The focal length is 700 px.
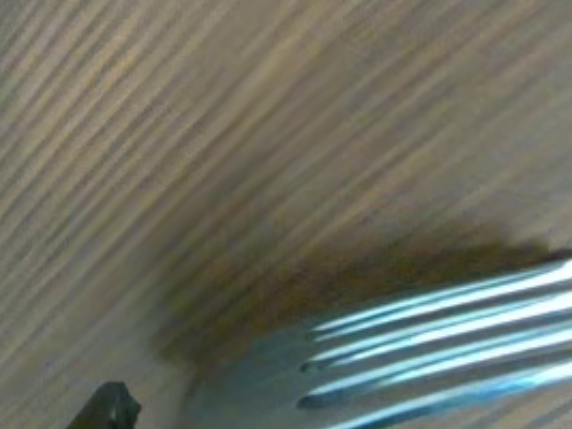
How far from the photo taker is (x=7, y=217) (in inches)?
4.13

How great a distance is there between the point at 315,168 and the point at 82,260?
0.127ft

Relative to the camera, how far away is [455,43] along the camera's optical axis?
8.5 cm

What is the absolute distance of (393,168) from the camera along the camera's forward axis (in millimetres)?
90

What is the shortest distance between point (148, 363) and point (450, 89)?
5.8 cm

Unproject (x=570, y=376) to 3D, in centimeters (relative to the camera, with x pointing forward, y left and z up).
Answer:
(9.0, -3.4, -1.9)

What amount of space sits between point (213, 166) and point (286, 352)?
2.7 cm

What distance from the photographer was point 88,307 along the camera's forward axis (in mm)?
105

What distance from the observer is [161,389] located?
10.5cm

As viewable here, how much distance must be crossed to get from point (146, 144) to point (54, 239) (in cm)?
2.2

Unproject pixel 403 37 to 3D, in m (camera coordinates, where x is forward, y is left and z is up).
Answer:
(0.086, -0.014, 0.022)

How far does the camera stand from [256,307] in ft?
0.324

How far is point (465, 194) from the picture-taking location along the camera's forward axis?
89 millimetres

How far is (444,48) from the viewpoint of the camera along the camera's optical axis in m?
0.085

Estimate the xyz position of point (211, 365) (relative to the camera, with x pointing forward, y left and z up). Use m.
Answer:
(0.102, 0.011, -0.022)

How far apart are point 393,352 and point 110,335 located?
0.139 ft

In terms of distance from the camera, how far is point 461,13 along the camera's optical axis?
8.4 cm
